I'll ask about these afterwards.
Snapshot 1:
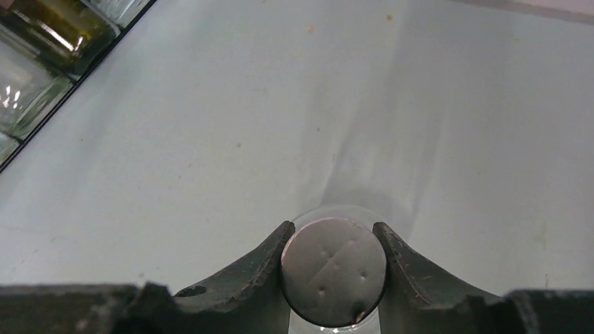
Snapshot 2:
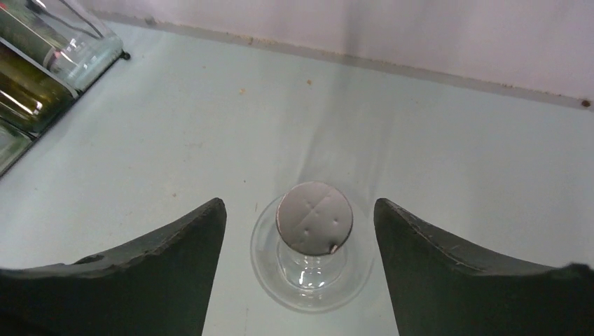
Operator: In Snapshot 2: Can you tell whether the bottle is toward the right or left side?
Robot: Left
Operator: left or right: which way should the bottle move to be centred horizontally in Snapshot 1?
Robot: Right
